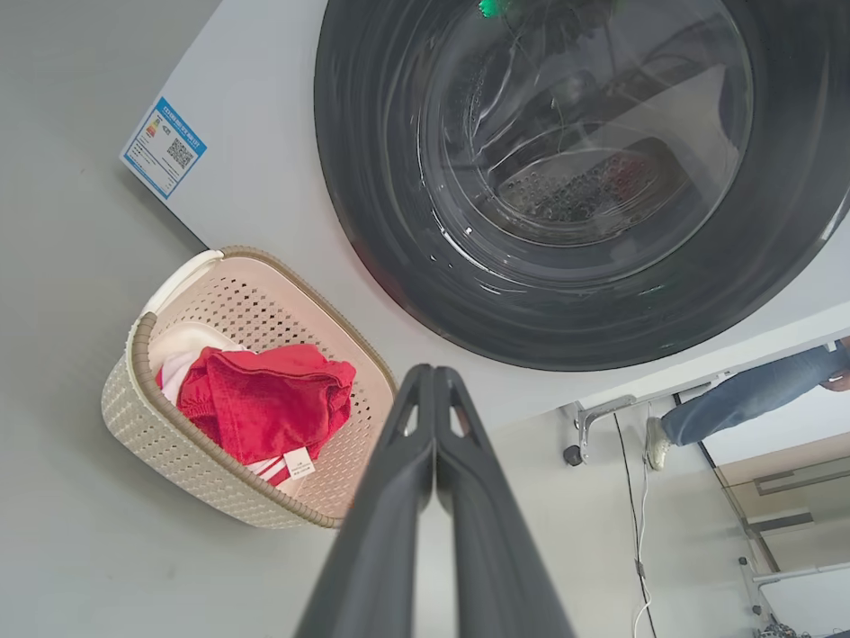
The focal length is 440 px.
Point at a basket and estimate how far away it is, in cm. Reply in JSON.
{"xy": [235, 292], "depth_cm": 49.3}
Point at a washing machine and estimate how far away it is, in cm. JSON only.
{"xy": [590, 184], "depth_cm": 44.4}
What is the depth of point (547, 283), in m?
0.469
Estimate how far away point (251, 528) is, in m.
0.481
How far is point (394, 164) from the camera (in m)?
0.417
